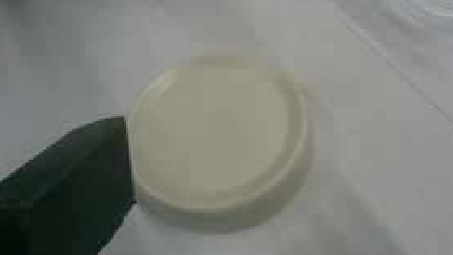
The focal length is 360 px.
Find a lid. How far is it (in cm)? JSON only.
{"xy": [219, 136], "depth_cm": 15.0}
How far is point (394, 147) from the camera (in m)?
0.162
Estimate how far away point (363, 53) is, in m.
0.194
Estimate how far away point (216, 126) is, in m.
0.153
